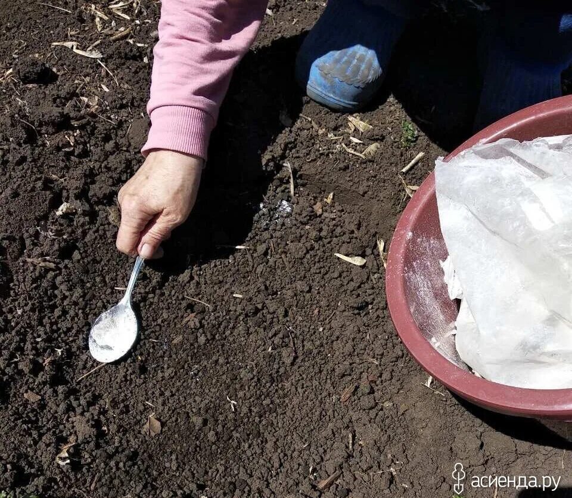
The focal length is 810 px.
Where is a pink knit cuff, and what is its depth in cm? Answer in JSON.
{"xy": [179, 130], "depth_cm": 80.8}
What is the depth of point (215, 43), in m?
0.834
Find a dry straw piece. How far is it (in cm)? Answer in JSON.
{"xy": [78, 50], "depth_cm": 93.5}
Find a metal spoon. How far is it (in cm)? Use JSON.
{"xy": [115, 326], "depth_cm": 83.0}
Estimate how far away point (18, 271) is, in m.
0.830
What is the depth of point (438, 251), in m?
0.801
